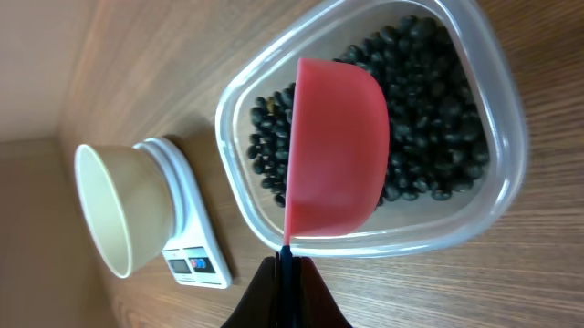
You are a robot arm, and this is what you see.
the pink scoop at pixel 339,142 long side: 0.061 metres
